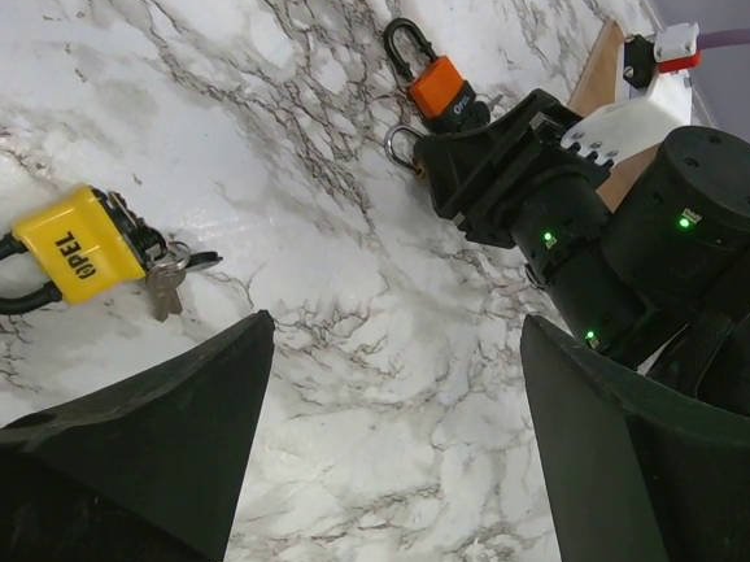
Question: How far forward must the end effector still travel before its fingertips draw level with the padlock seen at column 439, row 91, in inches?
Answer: 10.0

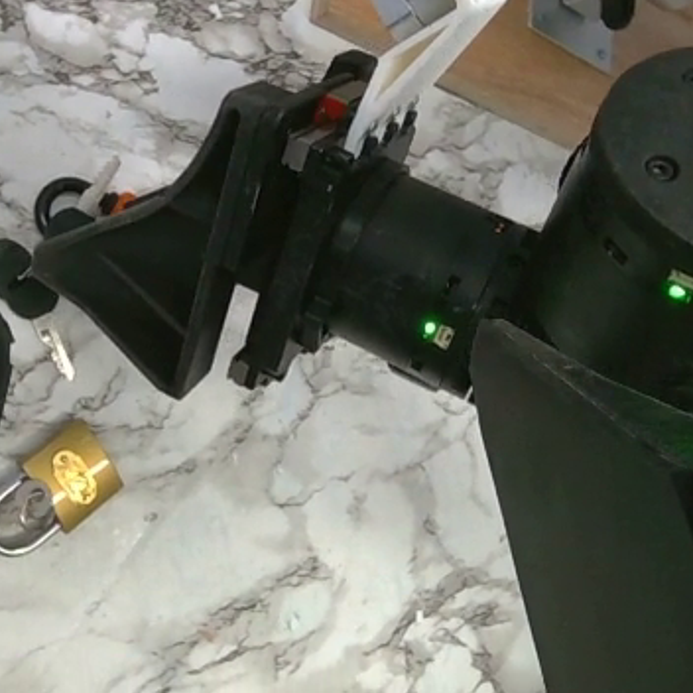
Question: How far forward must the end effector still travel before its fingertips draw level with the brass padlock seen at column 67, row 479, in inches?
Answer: 1.9

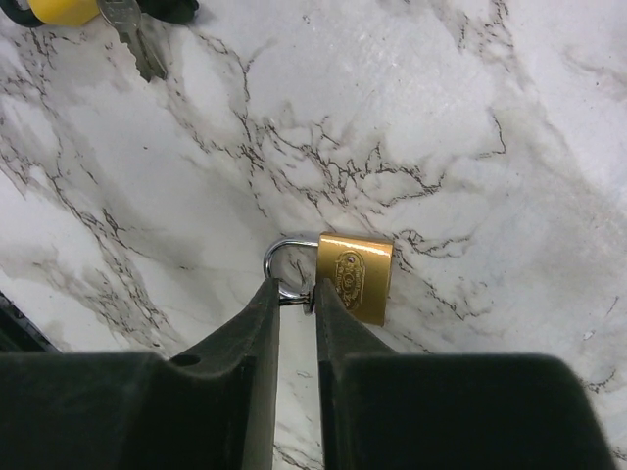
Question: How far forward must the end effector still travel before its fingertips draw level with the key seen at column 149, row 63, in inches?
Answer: 3.7

